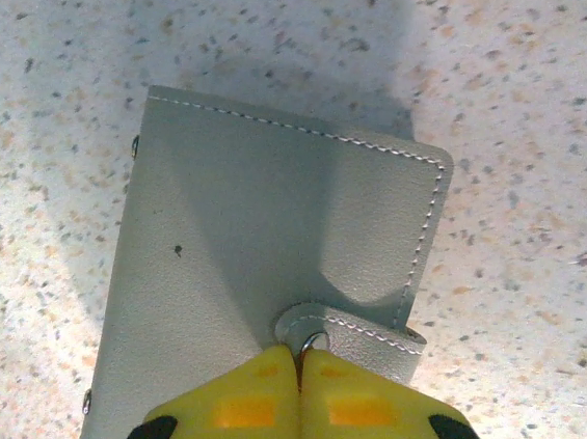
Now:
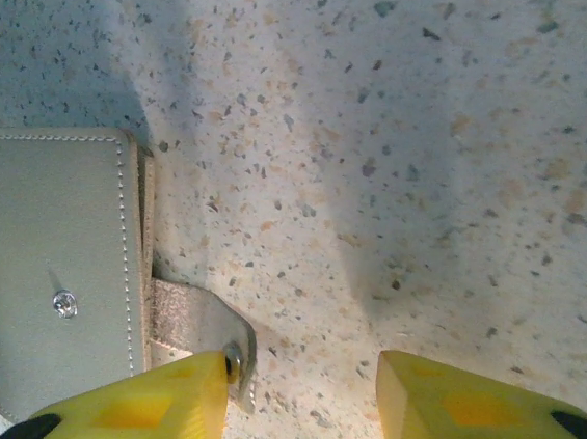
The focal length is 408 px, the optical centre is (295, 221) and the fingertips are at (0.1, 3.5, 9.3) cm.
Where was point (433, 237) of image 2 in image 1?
out of view
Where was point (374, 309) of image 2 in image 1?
[555, 381]
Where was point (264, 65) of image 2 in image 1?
[501, 139]
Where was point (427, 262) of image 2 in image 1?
out of view
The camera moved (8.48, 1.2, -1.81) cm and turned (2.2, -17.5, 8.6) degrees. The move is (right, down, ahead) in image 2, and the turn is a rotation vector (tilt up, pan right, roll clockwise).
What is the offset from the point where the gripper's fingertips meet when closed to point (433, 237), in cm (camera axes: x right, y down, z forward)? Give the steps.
In image 1: out of view, so can't triangulate
Depth ≈ 8.9 cm
Right of the camera = (x − centre x) × depth ÷ focal length = (433 − 295) × 8.9 ÷ 408 = 3.0 cm
Down from the camera = (y − centre y) × depth ÷ focal length = (237 − 221) × 8.9 ÷ 408 = 0.3 cm
From the fingertips = (right, down, depth) − fingertips = (3.0, 0.3, 8.9) − (0.1, 3.5, 9.3) = (2.9, -3.2, -0.4) cm
Between the fingers? no
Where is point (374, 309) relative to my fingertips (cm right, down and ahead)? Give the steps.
In image 1: (555, 381)
Lens distortion: small
Without the rotation = (555, 381) rotated by (-2.2, 17.5, -8.6) degrees = (823, 389)
Disparity in x = 823 − 374 = 449 px
Pixels from centre = 823 − 295 = 528 px
Depth = (focal length × move right − pixels from centre × move ahead) ÷ disparity = (408 × 8.48 − 528 × (-1.81)) ÷ 449 = (3459.84 − (-955.68)) ÷ 449 = 4415.52 ÷ 449 = 9.8 cm
Right of the camera = (x − centre x) × depth ÷ focal length = (374 − 295) × 9.8 ÷ 408 = 1.9 cm
Down from the camera = (y − centre y) × depth ÷ focal length = (309 − 221) × 9.8 ÷ 408 = 2.1 cm
From the fingertips = (right, down, depth) − fingertips = (1.9, 2.1, 9.8) − (0.1, 3.5, 9.3) = (1.8, -1.4, 0.5) cm
Between the fingers? maybe
